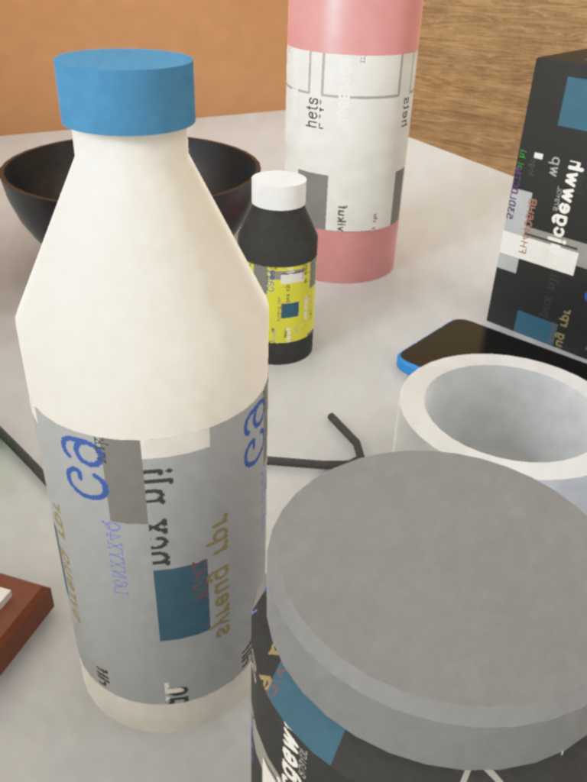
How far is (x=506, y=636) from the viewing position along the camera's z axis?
12.0 centimetres

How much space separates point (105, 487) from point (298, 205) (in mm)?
256

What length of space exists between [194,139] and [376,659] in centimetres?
55.5

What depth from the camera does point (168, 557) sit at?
20.0 centimetres

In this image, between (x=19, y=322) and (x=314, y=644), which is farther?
(x=19, y=322)

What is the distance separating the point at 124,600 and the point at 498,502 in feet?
0.372

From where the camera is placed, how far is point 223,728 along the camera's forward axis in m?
0.243

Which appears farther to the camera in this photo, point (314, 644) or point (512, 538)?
point (512, 538)

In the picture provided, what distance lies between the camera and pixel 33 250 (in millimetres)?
582

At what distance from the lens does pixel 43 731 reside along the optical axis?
0.240 meters

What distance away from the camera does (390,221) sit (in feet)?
1.759

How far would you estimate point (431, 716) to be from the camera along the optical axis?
10.9cm

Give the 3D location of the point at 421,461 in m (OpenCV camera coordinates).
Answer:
(0.027, 0.015, 0.158)

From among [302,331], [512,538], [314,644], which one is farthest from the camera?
[302,331]

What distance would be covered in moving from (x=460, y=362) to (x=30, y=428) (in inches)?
8.66

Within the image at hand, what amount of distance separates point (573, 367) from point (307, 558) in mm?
345

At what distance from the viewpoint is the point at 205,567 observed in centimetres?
20.6

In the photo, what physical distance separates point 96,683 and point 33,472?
0.136 meters

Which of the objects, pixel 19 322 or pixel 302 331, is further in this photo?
pixel 302 331

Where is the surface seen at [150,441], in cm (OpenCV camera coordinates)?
(-3.4, 1.2, 17.8)

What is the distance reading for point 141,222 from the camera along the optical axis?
164 millimetres

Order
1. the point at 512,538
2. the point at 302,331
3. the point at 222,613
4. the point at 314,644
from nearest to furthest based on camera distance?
the point at 314,644
the point at 512,538
the point at 222,613
the point at 302,331

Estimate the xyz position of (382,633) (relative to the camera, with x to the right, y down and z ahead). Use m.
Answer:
(0.014, 0.039, 0.120)
